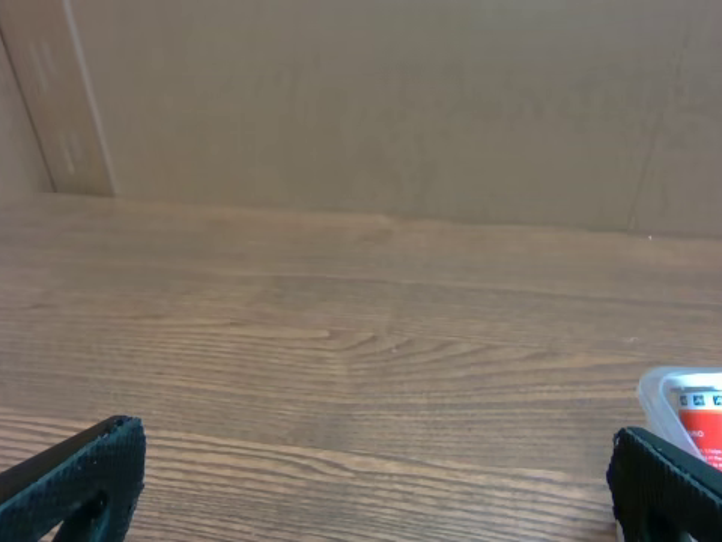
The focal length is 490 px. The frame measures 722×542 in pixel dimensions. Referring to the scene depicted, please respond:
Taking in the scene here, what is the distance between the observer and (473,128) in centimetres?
55.3

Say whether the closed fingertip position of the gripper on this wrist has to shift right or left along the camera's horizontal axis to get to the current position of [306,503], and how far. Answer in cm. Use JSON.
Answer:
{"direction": "left", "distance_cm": 3.2}

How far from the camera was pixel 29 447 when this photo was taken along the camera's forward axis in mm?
305

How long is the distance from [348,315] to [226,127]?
0.306 m

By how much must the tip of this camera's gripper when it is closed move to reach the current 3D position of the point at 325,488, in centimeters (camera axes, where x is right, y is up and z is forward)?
(-2.2, -9.1, 18.4)

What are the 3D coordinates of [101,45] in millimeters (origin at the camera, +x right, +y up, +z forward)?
(-297, 258, 566)

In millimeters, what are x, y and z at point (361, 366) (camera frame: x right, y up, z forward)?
(1, -72, 371)

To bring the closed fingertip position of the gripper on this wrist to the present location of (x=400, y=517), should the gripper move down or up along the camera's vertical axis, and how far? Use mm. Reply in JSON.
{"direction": "down", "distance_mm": 100}

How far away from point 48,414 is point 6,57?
19.54 inches

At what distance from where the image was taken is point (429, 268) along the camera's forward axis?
0.503 meters

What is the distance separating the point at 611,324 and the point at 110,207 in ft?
1.982

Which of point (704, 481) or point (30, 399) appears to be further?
point (30, 399)

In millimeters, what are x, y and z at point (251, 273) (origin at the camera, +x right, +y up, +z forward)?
(-109, -2, 495)

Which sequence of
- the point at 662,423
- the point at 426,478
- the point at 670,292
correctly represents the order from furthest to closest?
the point at 670,292 > the point at 426,478 > the point at 662,423

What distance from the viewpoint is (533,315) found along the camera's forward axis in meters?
0.433

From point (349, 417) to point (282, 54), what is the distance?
408 mm

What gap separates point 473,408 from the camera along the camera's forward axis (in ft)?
1.094

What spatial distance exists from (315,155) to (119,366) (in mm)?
334

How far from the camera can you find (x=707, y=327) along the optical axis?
1.362 ft

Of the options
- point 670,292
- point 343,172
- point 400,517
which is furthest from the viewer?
point 343,172

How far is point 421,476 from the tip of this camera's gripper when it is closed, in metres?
0.213

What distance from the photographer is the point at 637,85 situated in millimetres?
506

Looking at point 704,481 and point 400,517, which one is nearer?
point 704,481

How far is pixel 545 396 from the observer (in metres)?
0.344

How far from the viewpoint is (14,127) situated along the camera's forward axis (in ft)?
2.058

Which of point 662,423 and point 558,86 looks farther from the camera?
point 558,86

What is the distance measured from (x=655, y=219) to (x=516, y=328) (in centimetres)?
29.7
